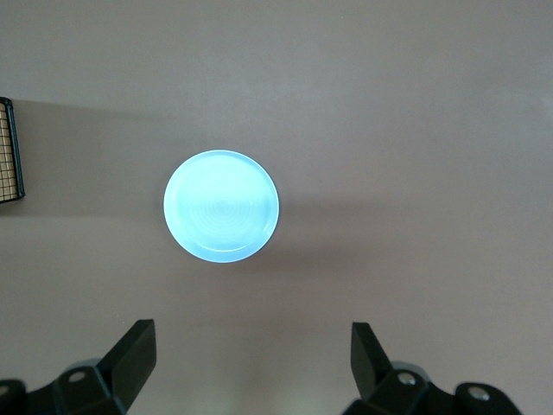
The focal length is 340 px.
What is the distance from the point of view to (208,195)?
1.811 ft

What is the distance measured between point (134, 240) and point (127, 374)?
479mm

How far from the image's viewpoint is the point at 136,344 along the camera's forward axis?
0.421 feet

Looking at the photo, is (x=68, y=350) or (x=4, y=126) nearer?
(x=4, y=126)

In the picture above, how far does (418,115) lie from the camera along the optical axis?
53.7 centimetres

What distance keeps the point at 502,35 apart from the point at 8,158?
2.605 ft

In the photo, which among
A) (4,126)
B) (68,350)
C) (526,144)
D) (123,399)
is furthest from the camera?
(68,350)

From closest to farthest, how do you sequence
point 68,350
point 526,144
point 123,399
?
point 123,399
point 526,144
point 68,350

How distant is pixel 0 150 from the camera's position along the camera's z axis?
504mm

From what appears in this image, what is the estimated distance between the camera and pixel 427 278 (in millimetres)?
586

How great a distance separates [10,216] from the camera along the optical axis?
549 millimetres

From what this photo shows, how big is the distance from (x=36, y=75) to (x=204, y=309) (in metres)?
0.46

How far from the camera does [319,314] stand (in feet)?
1.95

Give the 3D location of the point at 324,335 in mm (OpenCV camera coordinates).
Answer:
(82, 229, 600)

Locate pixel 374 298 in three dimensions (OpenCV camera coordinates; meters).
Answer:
(0.169, 0.159, 0.590)

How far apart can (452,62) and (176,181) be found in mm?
477

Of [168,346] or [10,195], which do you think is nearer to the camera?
[10,195]

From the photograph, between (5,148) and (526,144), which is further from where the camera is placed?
(526,144)

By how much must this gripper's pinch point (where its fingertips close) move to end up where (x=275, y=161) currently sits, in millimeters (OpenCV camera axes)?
(5, -137, 381)

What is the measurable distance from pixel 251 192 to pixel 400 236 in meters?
0.27

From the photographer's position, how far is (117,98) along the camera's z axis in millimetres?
521

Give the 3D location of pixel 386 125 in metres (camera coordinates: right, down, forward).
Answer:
(0.174, -0.134, 0.539)

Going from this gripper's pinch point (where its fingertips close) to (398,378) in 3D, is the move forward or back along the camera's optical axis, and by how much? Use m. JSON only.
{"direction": "back", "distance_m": 0.059}

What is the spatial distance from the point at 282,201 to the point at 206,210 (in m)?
0.13

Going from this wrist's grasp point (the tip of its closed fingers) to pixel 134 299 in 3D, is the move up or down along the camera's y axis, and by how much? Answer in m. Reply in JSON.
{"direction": "down", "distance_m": 0.098}

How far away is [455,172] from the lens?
21.83 inches

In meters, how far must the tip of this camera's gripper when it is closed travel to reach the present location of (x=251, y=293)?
0.43
